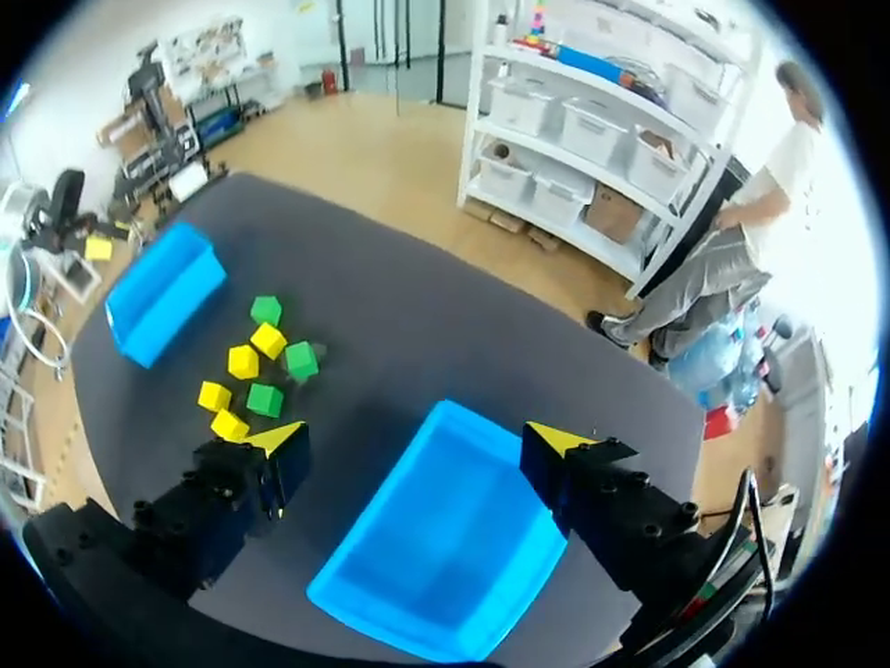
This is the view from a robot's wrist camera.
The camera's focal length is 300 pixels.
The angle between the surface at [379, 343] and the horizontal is 0 degrees.
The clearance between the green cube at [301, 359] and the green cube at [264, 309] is 5.4 cm.
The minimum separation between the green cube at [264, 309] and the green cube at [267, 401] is 8.7 cm.
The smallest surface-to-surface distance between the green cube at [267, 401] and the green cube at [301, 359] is 2.3 cm.
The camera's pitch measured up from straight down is 29 degrees.
